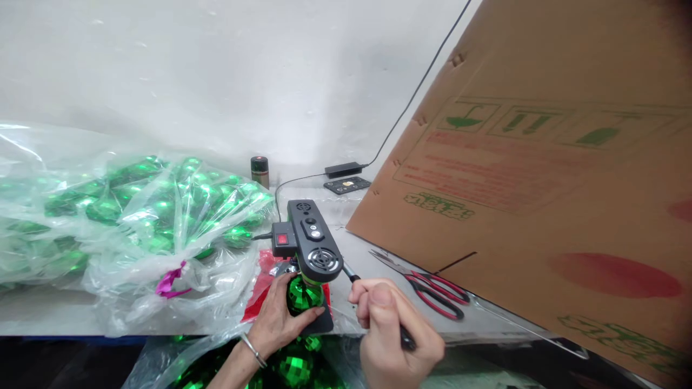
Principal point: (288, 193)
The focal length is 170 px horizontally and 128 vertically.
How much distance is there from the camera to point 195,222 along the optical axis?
36.8 cm

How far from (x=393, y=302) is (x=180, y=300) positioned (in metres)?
0.313

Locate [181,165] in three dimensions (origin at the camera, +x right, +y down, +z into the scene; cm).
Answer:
(-32.5, -11.4, 51.2)

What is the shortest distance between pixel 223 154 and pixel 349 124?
0.501 meters

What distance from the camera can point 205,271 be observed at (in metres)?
0.341

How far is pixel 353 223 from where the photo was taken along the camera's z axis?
489 millimetres

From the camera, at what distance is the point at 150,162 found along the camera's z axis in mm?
536

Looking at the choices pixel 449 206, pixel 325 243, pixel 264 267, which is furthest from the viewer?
pixel 264 267

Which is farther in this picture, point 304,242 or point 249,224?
point 249,224

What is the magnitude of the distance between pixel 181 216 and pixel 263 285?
0.854ft

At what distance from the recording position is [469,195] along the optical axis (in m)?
0.297

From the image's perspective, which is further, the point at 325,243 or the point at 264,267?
the point at 264,267

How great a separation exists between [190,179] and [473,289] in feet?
2.544

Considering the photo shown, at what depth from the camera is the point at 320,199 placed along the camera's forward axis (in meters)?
0.486

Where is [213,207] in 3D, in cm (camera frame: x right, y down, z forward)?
(-18.0, 4.2, 40.7)

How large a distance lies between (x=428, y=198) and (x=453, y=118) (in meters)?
0.186

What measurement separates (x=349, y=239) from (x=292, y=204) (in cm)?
31.5

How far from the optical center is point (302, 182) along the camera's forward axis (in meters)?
0.571

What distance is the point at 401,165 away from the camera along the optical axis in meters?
0.337

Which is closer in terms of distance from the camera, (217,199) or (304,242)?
(304,242)

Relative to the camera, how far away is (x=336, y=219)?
0.554m

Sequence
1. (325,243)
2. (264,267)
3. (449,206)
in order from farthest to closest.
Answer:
(264,267) → (449,206) → (325,243)

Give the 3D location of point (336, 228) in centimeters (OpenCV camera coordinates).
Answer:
(15.6, 14.4, 54.5)
